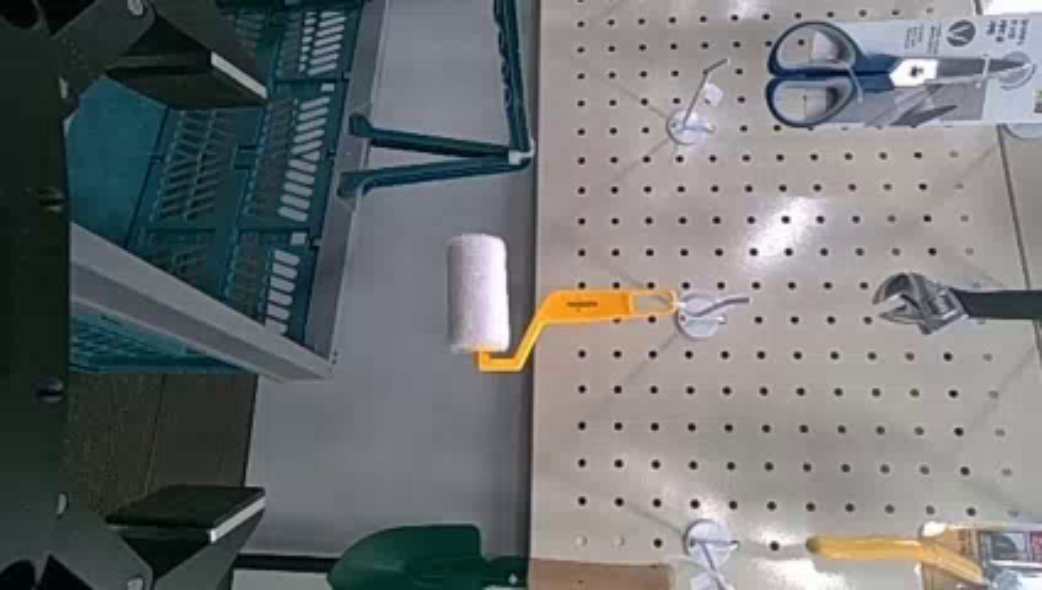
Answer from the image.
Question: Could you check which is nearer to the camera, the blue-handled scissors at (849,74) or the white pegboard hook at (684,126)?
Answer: blue-handled scissors

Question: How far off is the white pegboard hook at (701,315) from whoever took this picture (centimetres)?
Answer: 43.9

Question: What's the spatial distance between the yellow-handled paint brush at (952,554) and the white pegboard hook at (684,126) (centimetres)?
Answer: 36.5

